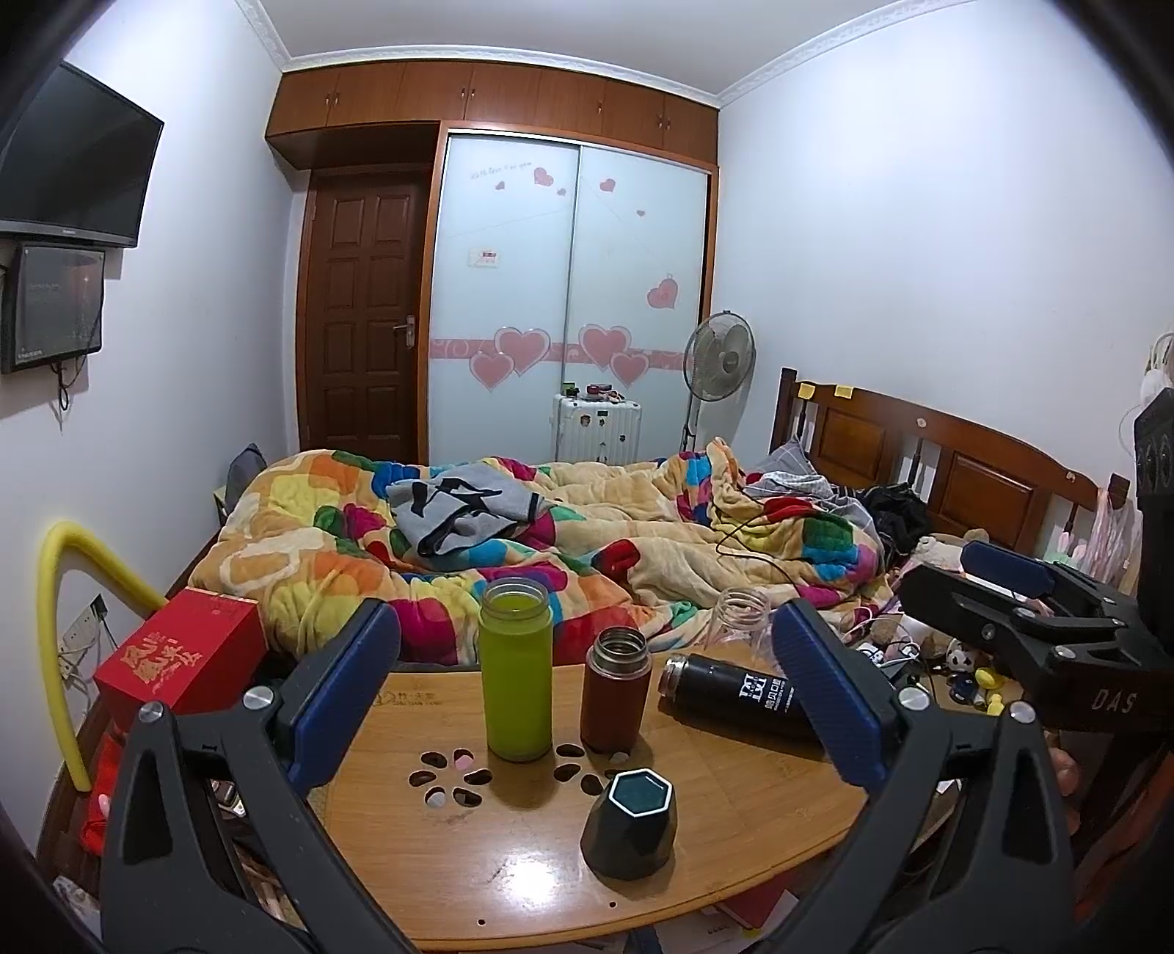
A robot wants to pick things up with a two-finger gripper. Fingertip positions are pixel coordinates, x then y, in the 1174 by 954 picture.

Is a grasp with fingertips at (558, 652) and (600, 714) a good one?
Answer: No

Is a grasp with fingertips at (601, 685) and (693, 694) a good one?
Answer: No

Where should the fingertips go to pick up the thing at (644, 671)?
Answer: [[574, 663], [661, 674]]

